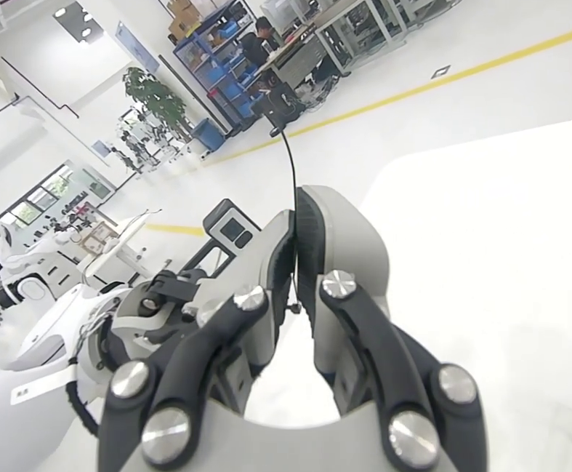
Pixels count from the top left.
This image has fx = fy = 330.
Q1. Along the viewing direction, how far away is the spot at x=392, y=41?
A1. 344 cm

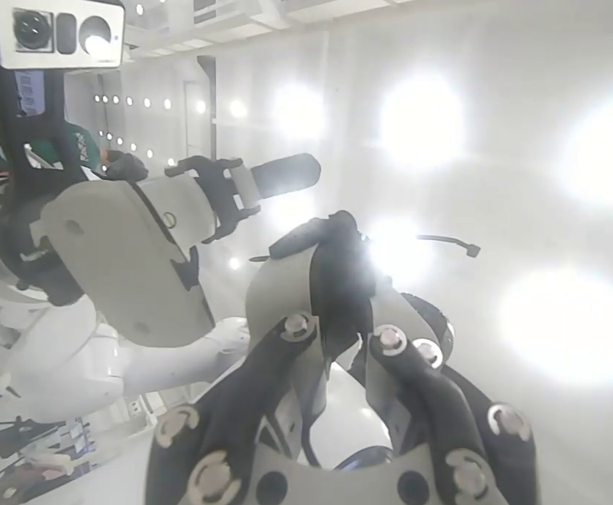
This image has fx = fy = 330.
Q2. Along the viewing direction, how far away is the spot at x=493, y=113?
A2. 331 cm

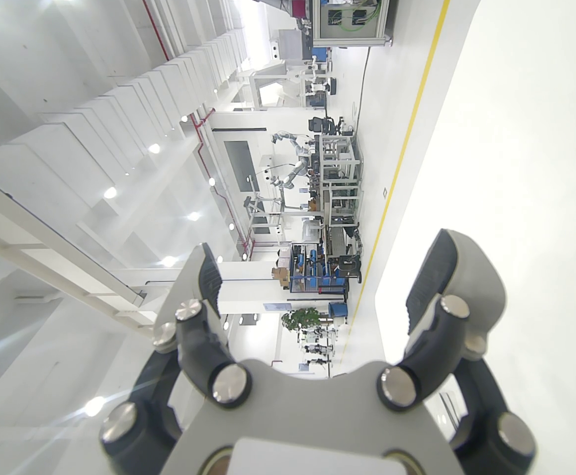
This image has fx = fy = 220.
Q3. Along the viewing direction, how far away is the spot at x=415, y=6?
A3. 178 cm

